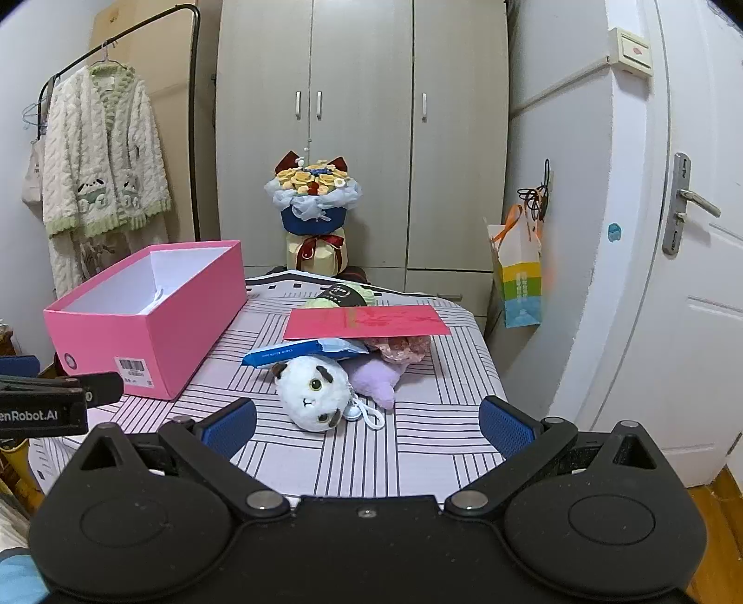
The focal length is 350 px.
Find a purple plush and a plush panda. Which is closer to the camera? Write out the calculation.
Purple plush: at (375, 377), depth ≈ 36.8 cm
Plush panda: at (312, 391), depth ≈ 30.3 cm
Depths: 30.3 < 36.8
Answer: plush panda
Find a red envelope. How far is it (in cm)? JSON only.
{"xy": [366, 322], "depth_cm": 38.5}
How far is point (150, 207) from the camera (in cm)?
109.3
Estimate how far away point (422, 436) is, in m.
0.332
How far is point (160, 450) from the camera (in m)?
0.072
